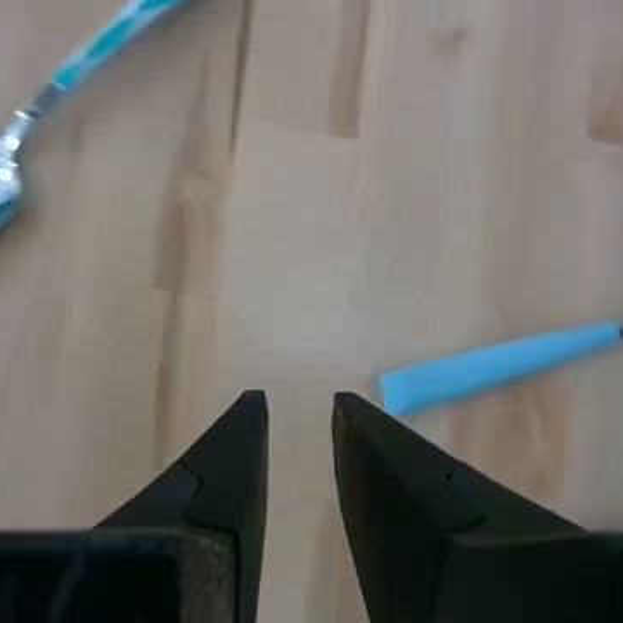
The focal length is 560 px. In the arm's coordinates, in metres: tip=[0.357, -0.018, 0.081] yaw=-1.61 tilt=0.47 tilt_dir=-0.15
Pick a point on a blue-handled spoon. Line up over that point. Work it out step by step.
Blue-handled spoon: at (558, 343)
Spot straight below the gripper: (268, 401)
Offset right in the picture ≈ 0.102 m
Offset up in the picture ≈ 0.019 m
Picture right, in the arm's axes = (cos(yaw), sin(yaw)) = (cos(-1.61), sin(-1.61)) = (-0.039, -0.999)
Picture up, in the arm's axes = (-sin(yaw), cos(yaw)) = (0.999, -0.039)
Move = offset right × picture right + offset up × picture up = 0.102 × (-0.039, -0.999) + 0.019 × (0.999, -0.039) = (0.015, -0.103) m
Target = tip + move = (0.357, -0.018) + (0.015, -0.103) = (0.372, -0.121) m
Distance to move = √(0.015² + (-0.103)²) = 0.104 m
Lined up to begin with (within 0.02 m)? 0.104 ≥ 0.02, so no
